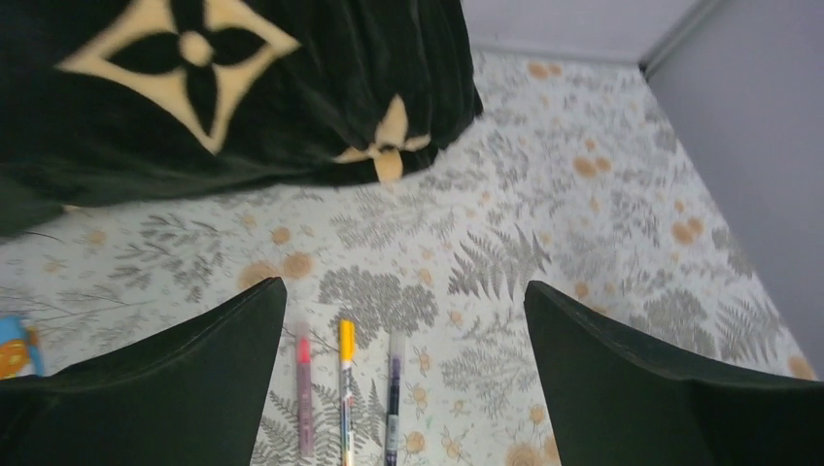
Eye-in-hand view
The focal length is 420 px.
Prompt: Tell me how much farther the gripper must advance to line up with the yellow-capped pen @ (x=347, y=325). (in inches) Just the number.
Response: 4.7

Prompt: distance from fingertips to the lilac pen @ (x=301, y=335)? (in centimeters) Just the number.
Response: 28.9

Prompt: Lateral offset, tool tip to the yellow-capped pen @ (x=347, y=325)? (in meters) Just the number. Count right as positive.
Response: -0.065

